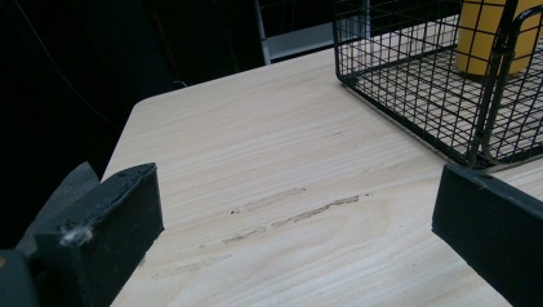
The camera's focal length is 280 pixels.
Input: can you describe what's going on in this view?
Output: a pale wood-grain table with some dark marks fills most of the view, with the two dark jaws of a gripper at the left and right edges. a black wire basket sits at the upper right with a yellow object in it. the background behind the table is mostly dark.
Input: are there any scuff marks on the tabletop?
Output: yes, there are a few dark scuff marks on it.
Input: Is the spot at (268,59) more in the foreground than the spot at (338,155)? Write 1 for yes and 0 for no.
Output: 0
Input: Now determine: the spot at (87,103) or the basket near (412,121), which is farther from the camera?
Output: spot at (87,103)
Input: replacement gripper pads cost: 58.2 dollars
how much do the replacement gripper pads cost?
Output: 58.2 dollars
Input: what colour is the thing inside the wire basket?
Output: yellow, a bit orangey
Input: What's the distance from my viewpoint to the spot at (292,265) (m)? Just the number.
Output: 0.161
